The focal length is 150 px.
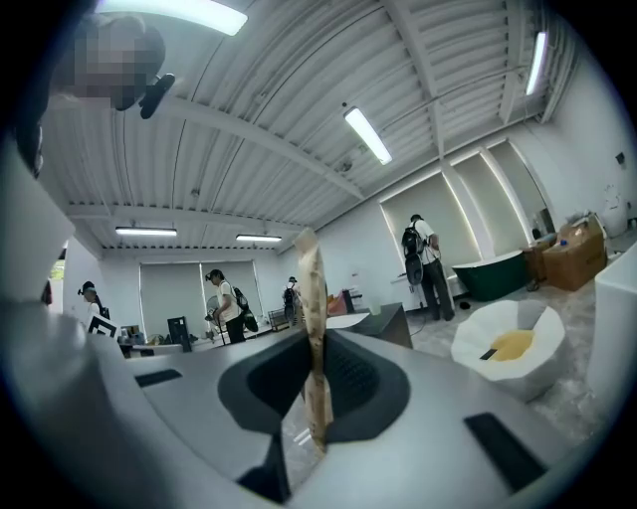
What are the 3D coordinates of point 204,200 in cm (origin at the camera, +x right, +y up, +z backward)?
(-208.5, 98.2, -219.8)

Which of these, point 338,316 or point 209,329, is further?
point 209,329

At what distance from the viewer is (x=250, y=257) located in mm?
4824

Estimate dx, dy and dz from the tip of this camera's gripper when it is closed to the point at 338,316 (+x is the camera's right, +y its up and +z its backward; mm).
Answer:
(155, -464, -1094)

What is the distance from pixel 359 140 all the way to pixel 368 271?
279.0cm

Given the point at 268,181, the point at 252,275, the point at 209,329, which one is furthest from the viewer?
the point at 252,275

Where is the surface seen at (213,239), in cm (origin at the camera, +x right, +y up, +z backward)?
(-295.0, 44.1, -358.6)

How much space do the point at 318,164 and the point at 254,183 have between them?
1.118 meters

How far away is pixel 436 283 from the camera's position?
1.879 meters

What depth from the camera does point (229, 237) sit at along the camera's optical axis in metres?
3.773

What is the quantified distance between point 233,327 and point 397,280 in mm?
2946

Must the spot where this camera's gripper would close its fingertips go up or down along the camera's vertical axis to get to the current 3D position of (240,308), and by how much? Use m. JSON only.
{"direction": "down", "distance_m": 0.804}

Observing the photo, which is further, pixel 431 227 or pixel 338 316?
pixel 431 227

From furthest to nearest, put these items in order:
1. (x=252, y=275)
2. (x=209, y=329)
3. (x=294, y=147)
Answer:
1. (x=252, y=275)
2. (x=209, y=329)
3. (x=294, y=147)

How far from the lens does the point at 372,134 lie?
1538 mm

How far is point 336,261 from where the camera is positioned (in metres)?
4.170

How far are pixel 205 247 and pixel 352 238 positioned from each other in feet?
14.067

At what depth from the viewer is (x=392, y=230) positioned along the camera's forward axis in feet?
10.691

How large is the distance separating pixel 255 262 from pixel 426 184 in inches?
212.51

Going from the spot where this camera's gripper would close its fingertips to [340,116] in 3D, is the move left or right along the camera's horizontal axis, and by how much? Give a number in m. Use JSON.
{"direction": "right", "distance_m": 0.261}

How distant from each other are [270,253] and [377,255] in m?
3.773

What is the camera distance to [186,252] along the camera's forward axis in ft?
11.278

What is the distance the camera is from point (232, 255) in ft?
14.493

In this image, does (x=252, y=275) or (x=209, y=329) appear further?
(x=252, y=275)

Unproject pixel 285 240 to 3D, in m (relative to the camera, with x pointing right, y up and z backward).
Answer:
(-1.252, 0.524, -5.108)

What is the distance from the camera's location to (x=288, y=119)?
4.685 ft

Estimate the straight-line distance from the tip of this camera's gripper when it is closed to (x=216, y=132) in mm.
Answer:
2251
